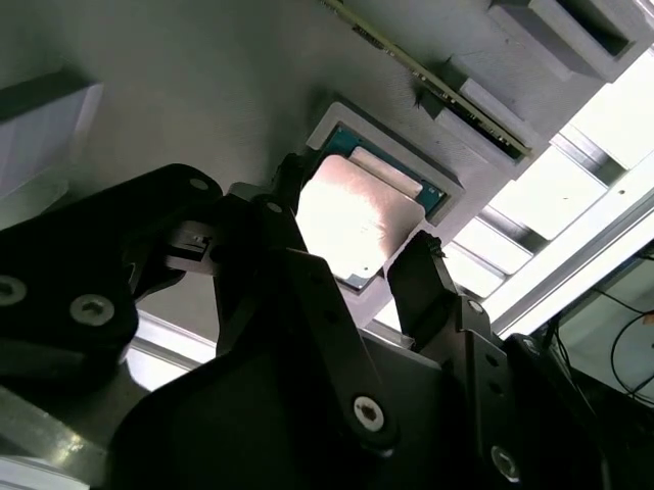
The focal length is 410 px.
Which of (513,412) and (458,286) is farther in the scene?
(458,286)

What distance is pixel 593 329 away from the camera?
45.42 inches

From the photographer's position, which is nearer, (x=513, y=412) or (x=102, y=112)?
(x=513, y=412)

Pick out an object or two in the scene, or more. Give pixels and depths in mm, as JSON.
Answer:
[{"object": "cpu", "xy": [353, 218], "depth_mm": 147}]

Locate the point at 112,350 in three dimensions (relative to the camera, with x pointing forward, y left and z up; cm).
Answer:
(6.1, 3.2, -1.6)

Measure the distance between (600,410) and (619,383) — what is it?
0.996 ft

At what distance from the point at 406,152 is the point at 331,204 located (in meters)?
0.03

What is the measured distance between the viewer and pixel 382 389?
6.9 centimetres

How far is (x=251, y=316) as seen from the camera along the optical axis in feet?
0.31

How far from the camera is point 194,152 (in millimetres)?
150

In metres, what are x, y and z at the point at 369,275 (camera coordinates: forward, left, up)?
(0.161, -0.018, -0.013)

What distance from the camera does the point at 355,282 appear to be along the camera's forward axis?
0.547ft

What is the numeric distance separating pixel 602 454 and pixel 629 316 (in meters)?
1.33

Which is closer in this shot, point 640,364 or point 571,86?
point 571,86

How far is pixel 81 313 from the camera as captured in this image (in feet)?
0.20

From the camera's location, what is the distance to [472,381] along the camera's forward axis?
0.08m

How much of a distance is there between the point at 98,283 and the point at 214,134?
9.1 cm

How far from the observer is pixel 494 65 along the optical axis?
0.13 m
